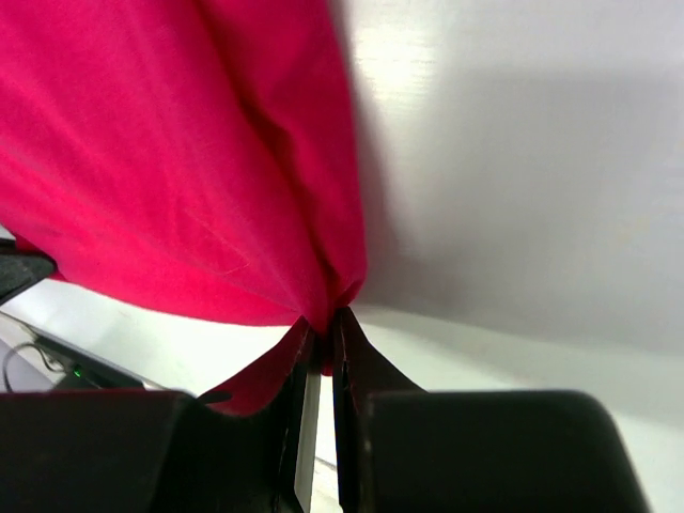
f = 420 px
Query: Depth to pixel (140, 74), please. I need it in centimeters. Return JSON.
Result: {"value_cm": 11.5}
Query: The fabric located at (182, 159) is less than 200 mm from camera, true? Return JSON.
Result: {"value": true}
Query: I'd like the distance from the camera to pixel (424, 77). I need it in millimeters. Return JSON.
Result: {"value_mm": 88}
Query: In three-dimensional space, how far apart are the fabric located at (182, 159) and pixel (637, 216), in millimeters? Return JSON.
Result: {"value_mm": 122}
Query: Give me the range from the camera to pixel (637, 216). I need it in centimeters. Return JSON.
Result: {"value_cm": 8.9}
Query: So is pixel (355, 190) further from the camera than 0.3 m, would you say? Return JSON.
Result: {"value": false}
